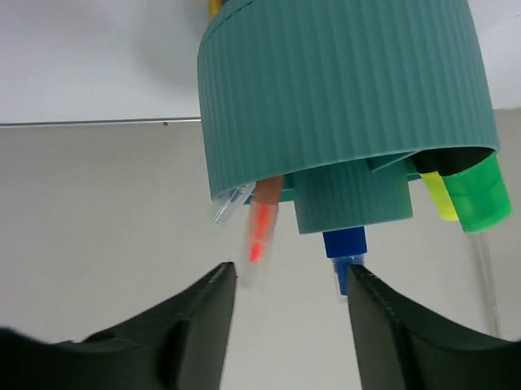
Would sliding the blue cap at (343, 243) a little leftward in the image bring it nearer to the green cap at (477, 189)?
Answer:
No
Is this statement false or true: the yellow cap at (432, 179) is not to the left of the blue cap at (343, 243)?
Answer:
True
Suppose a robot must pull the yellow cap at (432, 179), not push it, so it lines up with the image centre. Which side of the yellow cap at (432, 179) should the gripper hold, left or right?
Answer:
Left
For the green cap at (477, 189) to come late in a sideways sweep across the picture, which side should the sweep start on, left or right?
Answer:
Left
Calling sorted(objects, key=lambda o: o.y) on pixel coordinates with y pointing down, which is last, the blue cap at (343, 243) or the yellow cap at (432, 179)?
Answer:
The blue cap
